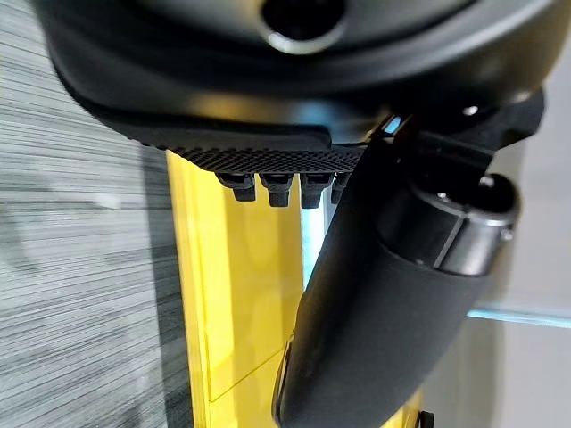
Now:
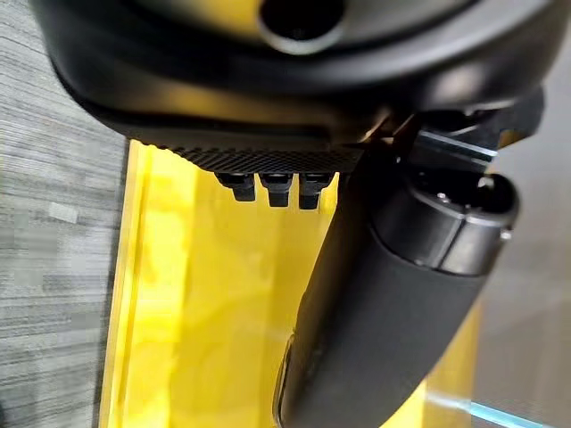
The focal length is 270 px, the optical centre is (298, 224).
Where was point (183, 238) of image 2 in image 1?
[220, 207]
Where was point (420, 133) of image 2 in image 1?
on the gripper
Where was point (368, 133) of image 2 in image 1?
on the gripper
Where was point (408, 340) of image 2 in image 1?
on the gripper
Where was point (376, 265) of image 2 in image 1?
on the gripper
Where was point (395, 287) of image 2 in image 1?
on the gripper
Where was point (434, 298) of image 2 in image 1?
on the gripper
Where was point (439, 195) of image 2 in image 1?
on the gripper
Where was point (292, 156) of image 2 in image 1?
on the gripper
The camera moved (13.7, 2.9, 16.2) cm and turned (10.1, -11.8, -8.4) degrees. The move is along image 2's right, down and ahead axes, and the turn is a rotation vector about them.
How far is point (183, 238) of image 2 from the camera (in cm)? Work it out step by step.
Match in image 1: (220, 207)
Lens distortion: small
With the camera's turn undone = (220, 207) rotated by (-10.1, 11.8, 8.4) degrees = (277, 248)
Parallax in x = 277 - 183 = 94 px
Pixels from centre = 277 - 298 = -21 px
Depth = (focal length * move right - pixels from centre * move ahead) / parallax = (270 * 13.7 - (-21) * 16.2) / 94 = (3699 - (-340.2)) / 94 = 4039.2 / 94 = 43.0 cm
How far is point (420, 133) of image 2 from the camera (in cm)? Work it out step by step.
Match in image 1: it moves with the camera, so can't triangulate
Depth: about 5.5 cm
